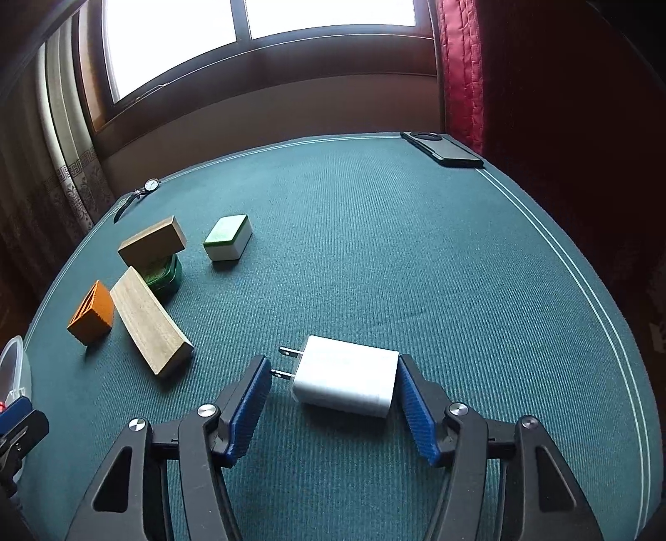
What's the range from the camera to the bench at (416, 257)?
~18.0 centimetres.
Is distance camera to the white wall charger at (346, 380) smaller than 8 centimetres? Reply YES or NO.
NO.
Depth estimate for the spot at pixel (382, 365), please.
~10.6 centimetres.
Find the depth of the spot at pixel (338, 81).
~45.4 centimetres.
